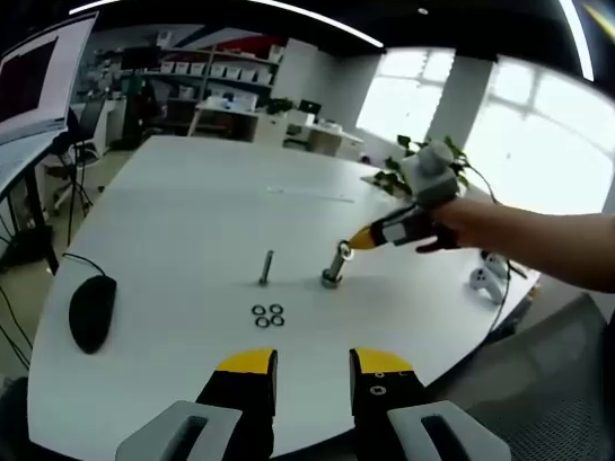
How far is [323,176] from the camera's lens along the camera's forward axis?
36.92 inches

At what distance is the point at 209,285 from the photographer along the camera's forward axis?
1.029 ft

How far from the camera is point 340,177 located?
1002 millimetres

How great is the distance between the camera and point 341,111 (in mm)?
4688

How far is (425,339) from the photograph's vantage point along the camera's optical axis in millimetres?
331

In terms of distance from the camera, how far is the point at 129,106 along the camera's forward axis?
271.7cm

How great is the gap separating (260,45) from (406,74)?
10.993ft

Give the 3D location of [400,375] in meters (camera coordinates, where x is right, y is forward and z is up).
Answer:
(0.037, 0.078, -0.058)

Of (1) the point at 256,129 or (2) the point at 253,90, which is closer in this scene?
(1) the point at 256,129

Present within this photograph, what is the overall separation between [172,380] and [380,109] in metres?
4.38

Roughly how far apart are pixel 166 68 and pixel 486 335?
20.443ft

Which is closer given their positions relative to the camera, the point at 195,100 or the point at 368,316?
the point at 368,316

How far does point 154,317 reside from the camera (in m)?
0.24

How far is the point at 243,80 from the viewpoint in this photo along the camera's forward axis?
449.4 centimetres

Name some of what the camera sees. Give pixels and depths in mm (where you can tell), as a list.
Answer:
- monitor (28, 82)
- white table (193, 218): 444 mm
- black mouse (91, 311)
- washer (346, 253): 369 mm

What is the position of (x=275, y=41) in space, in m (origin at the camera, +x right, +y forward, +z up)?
(-0.733, 4.206, 4.406)

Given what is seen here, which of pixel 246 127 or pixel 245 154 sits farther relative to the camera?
pixel 246 127

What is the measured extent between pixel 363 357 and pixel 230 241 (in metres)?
0.36
